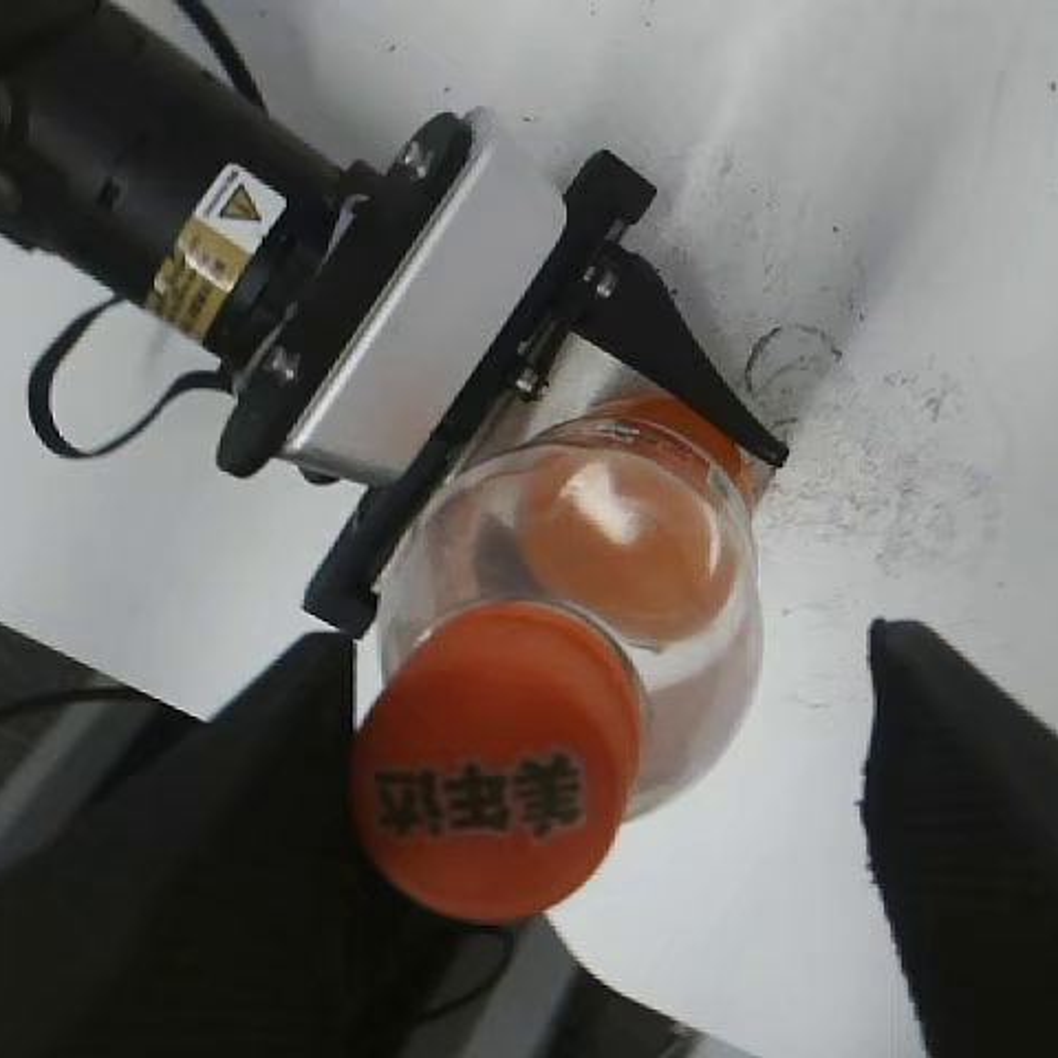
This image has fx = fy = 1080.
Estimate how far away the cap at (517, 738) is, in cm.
10.7
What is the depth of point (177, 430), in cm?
35.8
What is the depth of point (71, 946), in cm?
6.6
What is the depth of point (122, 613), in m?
0.371
